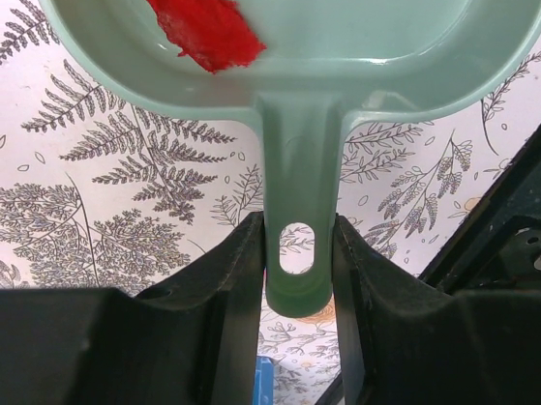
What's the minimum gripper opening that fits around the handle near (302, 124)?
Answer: around 0.025 m
